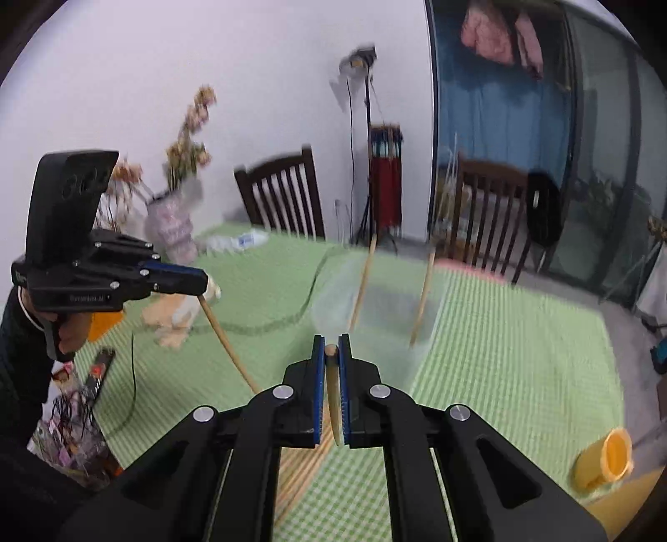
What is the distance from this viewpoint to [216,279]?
0.656 metres

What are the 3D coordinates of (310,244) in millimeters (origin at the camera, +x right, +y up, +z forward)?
(-61, 95, 764)

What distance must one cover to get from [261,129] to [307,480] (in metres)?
1.233

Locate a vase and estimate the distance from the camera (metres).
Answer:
(171, 227), 0.647 metres

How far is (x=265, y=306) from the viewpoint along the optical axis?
55.9 centimetres

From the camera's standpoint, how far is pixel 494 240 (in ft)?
6.543

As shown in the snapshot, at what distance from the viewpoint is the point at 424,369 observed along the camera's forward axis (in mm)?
398

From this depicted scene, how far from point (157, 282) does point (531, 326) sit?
62.7cm

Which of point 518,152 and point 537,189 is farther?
point 518,152

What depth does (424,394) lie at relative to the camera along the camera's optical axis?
35.9cm

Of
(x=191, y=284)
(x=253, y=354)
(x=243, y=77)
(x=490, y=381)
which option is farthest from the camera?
(x=243, y=77)

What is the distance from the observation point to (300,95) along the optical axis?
113.5 cm

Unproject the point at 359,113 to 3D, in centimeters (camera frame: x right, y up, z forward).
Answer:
(19.3, 109.4, 147.4)

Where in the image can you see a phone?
[98, 371]

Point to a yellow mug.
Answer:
(605, 459)

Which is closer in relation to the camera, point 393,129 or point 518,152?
point 393,129

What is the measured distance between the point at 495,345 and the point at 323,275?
1.393ft

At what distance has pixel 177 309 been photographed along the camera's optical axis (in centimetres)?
50.4

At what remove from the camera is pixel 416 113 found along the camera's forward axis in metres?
1.418

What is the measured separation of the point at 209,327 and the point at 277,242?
14.26 inches
